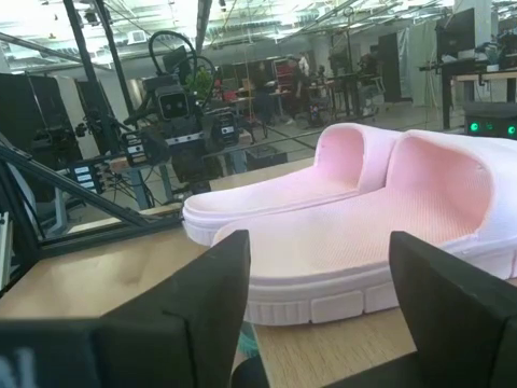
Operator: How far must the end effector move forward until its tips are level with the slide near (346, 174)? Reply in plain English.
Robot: Still 154mm.
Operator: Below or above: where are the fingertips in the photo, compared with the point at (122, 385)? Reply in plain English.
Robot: The fingertips appear above the point at (122, 385) in the photo.
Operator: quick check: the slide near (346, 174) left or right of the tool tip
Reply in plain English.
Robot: right
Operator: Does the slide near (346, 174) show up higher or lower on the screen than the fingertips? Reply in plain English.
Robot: The slide near (346, 174) is higher in the picture.
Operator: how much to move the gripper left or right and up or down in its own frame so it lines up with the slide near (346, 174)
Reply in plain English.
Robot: It's 32mm to the right and 23mm down.
